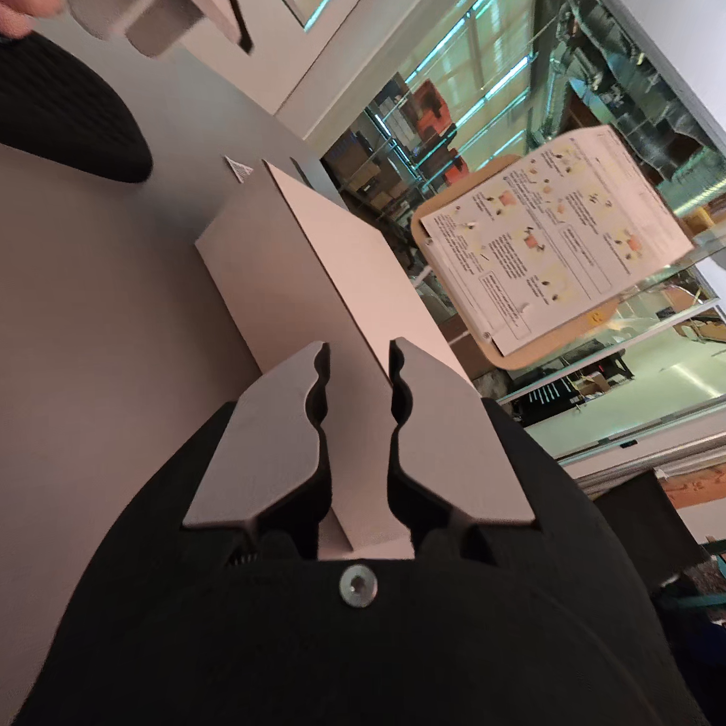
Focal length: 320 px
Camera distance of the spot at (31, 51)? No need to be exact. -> 9 in or so.
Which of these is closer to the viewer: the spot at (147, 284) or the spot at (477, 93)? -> Closer: the spot at (147, 284)
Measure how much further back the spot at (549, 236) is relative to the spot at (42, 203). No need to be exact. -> The spot at (549, 236) sits 13 in further back.
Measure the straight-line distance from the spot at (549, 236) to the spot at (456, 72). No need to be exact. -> Just about 192 in.
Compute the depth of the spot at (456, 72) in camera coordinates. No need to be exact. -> Approximately 156 in.
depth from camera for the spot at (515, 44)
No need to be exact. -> Approximately 160 in.
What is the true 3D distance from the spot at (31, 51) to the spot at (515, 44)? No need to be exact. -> ~230 in
